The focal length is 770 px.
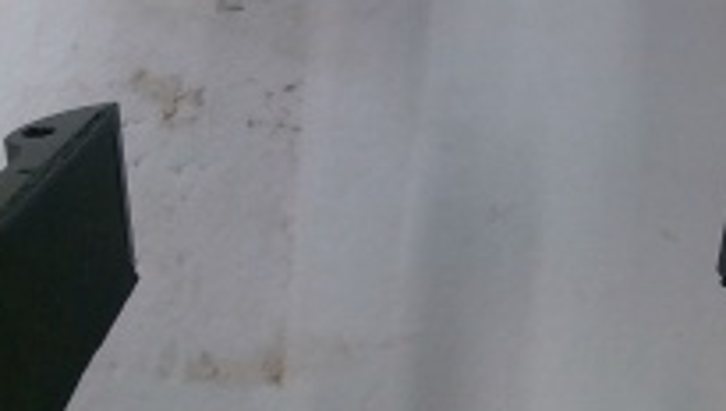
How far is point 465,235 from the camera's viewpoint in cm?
19.4

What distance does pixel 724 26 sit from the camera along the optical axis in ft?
0.672

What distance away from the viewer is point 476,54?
8.02 inches

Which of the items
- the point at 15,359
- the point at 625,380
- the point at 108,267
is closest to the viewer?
the point at 15,359

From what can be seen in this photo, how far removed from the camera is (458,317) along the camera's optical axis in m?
0.191

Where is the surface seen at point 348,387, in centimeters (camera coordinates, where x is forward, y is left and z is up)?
(18.8, 0.3, -4.3)

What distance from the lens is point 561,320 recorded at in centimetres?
19.0

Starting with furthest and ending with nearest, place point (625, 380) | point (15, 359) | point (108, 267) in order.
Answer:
point (625, 380) → point (108, 267) → point (15, 359)

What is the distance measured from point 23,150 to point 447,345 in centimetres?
12.4

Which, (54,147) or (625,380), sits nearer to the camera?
(54,147)

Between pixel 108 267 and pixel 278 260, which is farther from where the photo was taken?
pixel 278 260

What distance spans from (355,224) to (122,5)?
0.089 m

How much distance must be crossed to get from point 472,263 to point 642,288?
42 mm

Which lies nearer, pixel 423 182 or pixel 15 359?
pixel 15 359

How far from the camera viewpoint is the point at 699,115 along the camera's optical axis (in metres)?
0.200

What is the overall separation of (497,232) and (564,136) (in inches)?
1.23

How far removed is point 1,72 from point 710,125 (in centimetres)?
18.9

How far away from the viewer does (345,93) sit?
0.202m

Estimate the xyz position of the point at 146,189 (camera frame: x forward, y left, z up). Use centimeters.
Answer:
(19.8, 5.5, 0.4)

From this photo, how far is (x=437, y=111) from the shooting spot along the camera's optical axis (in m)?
0.201

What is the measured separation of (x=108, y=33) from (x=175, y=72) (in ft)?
0.074

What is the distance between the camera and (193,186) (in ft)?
0.648

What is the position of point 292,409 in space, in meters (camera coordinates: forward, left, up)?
(0.187, 0.017, -0.048)
